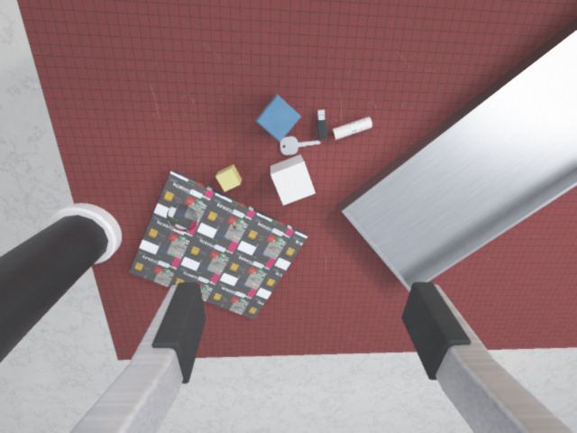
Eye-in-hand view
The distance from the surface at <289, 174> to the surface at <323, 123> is 0.08 metres.
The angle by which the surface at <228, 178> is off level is 0 degrees.
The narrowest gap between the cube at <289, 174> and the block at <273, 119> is 0.03 metres.
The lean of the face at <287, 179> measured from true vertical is 90 degrees.
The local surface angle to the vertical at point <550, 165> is 90 degrees.
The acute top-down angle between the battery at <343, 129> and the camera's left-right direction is 18 degrees.
